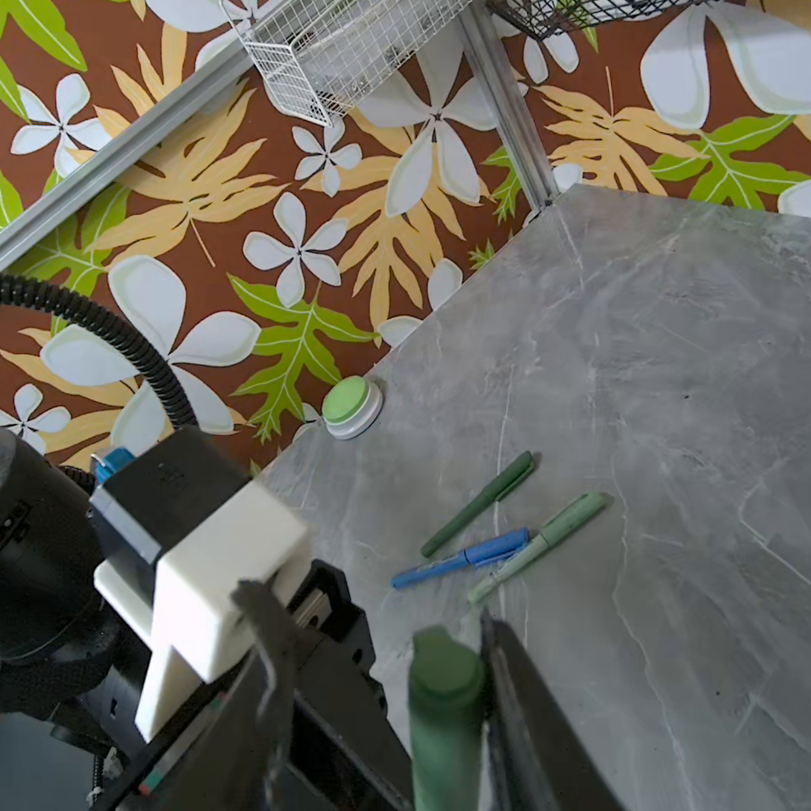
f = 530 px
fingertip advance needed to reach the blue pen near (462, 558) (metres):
0.286
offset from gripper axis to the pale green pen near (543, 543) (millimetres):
right 140; down 248
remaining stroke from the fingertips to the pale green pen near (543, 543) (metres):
0.267
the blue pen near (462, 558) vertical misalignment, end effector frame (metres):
down 0.284
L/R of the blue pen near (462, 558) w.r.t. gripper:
right
